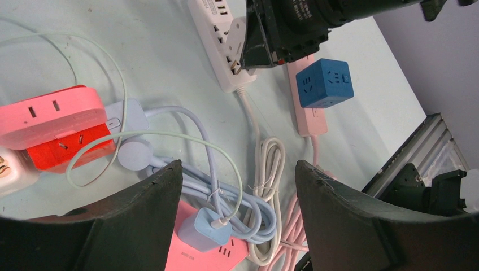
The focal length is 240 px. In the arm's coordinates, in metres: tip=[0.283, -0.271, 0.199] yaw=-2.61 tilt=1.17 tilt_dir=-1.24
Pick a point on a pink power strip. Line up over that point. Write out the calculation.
Pink power strip: at (218, 259)
Going straight down, the gripper lands at: (178, 183)
Gap right in the picture ≈ 0.046 m
Gap up in the picture ≈ -0.088 m
Picture right, in the arm's axes = (cos(yaw), sin(yaw)) = (cos(-2.61), sin(-2.61)) = (-0.862, -0.507)
Picture up, in the arm's axes = (-sin(yaw), cos(yaw)) = (0.507, -0.862)
Move = gap right × picture right + gap up × picture up = 0.046 × (-0.862, -0.507) + (-0.088) × (0.507, -0.862) = (-0.084, 0.053) m
New position = tip + move = (0.283, -0.271) + (-0.084, 0.053) = (0.199, -0.218) m
Distance to move = √((-0.084)² + 0.053²) = 0.099 m
Already lined up (within 0.02 m)? 0.099 ≥ 0.02, so no
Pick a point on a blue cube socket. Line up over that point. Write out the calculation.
Blue cube socket: at (323, 80)
Going straight down, the gripper lands at: (178, 183)
Gap right in the picture ≈ 0.184 m
Gap up in the picture ≈ 0.148 m
Picture right, in the arm's axes = (cos(yaw), sin(yaw)) = (cos(-2.61), sin(-2.61)) = (-0.862, -0.507)
Picture up, in the arm's axes = (-sin(yaw), cos(yaw)) = (0.507, -0.862)
Move = gap right × picture right + gap up × picture up = 0.184 × (-0.862, -0.507) + 0.148 × (0.507, -0.862) = (-0.084, -0.221) m
New position = tip + move = (0.283, -0.271) + (-0.084, -0.221) = (0.199, -0.492) m
Distance to move = √((-0.084)² + (-0.221)²) = 0.236 m
Already lined up (within 0.02 m)? 0.236 ≥ 0.02, so no
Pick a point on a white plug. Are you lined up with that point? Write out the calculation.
White plug: at (222, 30)
Going straight down, the gripper lands at: (178, 183)
Gap right in the picture ≈ 0.043 m
Gap up in the picture ≈ 0.222 m
Picture right, in the arm's axes = (cos(yaw), sin(yaw)) = (cos(-2.61), sin(-2.61)) = (-0.862, -0.507)
Picture up, in the arm's axes = (-sin(yaw), cos(yaw)) = (0.507, -0.862)
Move = gap right × picture right + gap up × picture up = 0.043 × (-0.862, -0.507) + 0.222 × (0.507, -0.862) = (0.075, -0.213) m
New position = tip + move = (0.283, -0.271) + (0.075, -0.213) = (0.358, -0.484) m
Distance to move = √(0.075² + (-0.213)²) = 0.226 m
Lined up (within 0.02 m)? 0.226 ≥ 0.02, so no
